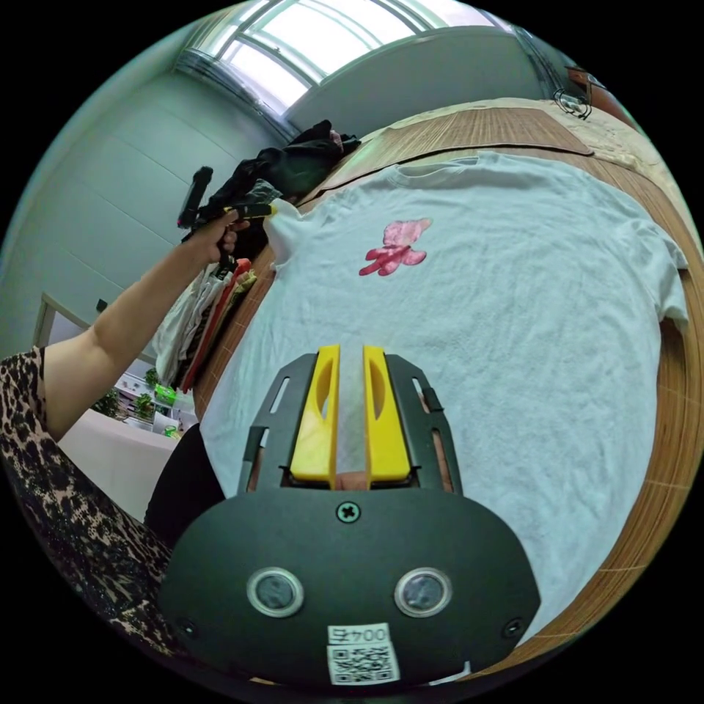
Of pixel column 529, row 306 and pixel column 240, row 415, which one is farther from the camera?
The farther one is pixel column 240, row 415.
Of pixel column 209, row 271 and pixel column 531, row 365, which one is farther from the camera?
The farther one is pixel column 209, row 271.
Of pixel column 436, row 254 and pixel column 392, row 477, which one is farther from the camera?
The farther one is pixel column 436, row 254.
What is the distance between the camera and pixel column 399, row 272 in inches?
Pixel column 399, row 272 sits about 9.9 in away.
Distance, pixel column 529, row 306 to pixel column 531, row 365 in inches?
Best guess: 2.3 in.
